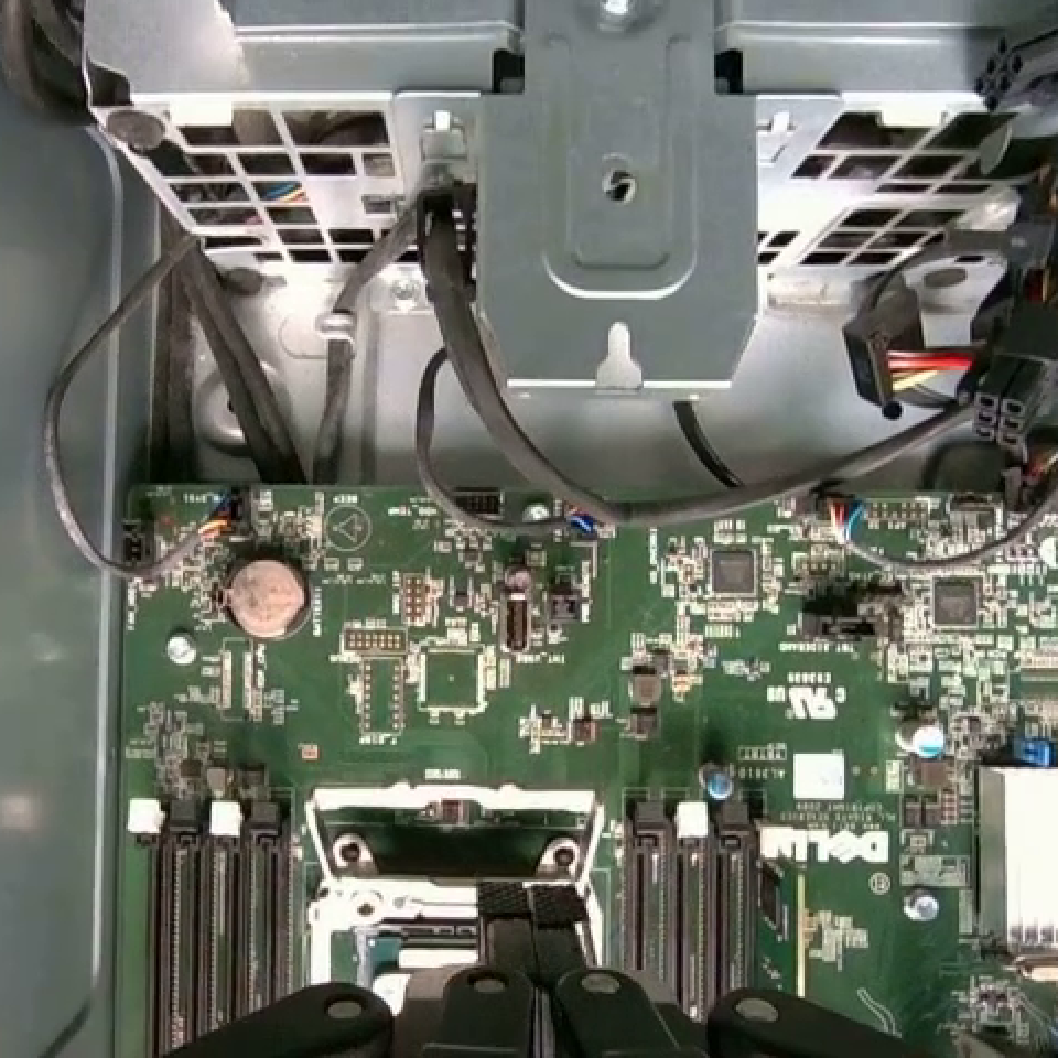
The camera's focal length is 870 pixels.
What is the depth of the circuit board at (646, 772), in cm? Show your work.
Actual span ≈ 22.7 cm
Endpoints: (122, 772), (984, 772)
Apparent span = 984 - 122 = 862 px
Depth = focal length * actual span / apparent span = 870 * 22.7 / 862 = 22.9 cm
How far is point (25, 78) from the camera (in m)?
0.172
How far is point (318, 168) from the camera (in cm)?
18.6
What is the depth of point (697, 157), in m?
0.151
